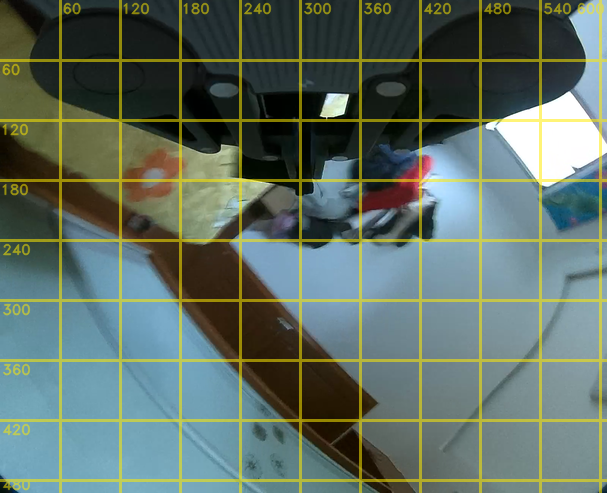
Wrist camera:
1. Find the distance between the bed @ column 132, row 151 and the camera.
about 27 centimetres
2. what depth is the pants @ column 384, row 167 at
about 192 centimetres
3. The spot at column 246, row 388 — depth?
about 119 centimetres
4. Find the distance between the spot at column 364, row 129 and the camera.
about 7 centimetres
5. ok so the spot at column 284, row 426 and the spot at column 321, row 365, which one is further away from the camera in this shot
the spot at column 321, row 365
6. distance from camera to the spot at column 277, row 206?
about 222 centimetres
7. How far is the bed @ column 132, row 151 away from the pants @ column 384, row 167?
about 186 centimetres
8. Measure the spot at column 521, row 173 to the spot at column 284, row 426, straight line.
about 327 centimetres
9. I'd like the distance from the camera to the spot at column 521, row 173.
about 246 centimetres
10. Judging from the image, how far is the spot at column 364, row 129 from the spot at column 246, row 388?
about 138 centimetres
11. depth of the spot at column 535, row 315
about 241 centimetres
